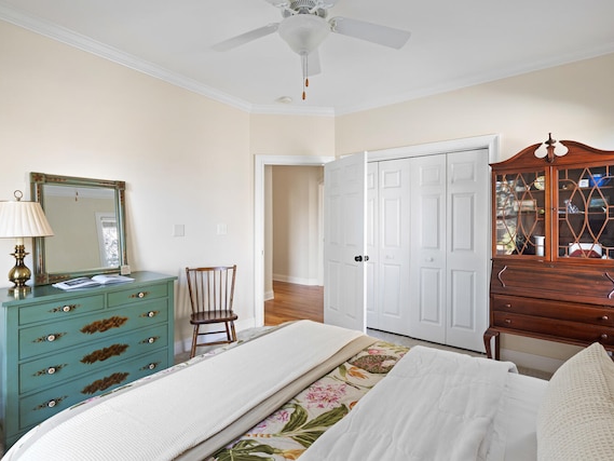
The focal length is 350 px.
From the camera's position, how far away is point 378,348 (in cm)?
179

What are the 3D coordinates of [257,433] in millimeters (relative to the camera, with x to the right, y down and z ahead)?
(-152, 619, 1050)

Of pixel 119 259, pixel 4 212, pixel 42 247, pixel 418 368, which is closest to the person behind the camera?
pixel 418 368

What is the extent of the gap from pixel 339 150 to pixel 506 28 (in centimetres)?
202

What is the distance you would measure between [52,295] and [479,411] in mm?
2204

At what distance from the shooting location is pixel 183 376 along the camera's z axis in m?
1.32

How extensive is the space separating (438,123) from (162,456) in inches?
137

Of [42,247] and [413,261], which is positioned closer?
[42,247]

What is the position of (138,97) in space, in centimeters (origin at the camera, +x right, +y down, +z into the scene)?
(-143, -112, 289)

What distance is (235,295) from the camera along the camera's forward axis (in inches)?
151

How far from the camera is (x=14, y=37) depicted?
7.19ft

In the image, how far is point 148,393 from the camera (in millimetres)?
1176

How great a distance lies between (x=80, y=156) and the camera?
253cm

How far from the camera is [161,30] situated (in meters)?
2.41

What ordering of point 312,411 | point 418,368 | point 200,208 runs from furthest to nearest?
point 200,208 > point 418,368 > point 312,411

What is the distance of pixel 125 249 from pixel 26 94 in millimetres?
1240

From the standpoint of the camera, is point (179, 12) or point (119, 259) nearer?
point (179, 12)

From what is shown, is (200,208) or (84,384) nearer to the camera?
(84,384)

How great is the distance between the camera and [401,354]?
1713mm

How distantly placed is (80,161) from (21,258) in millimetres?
827

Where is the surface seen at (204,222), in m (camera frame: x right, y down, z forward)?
(-1.04, -0.08, 3.47)

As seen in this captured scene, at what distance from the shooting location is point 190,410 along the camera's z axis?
3.56ft

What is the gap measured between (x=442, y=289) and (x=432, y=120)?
1.70 meters
